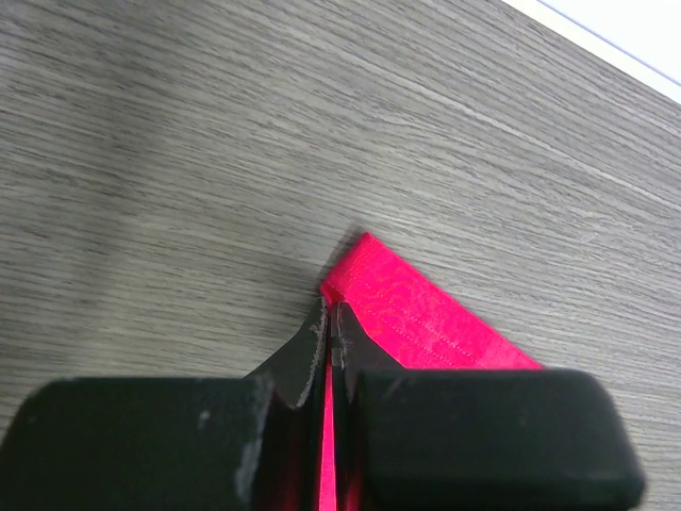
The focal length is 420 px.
the point at x=116, y=117 camera distance (cm):
12.5
the point at x=359, y=175 camera distance (cm):
15.0
the point at x=142, y=267 camera distance (cm):
13.4
the point at x=532, y=317 camera distance (cm):
18.4
the point at x=110, y=331 camera distance (cm):
13.4
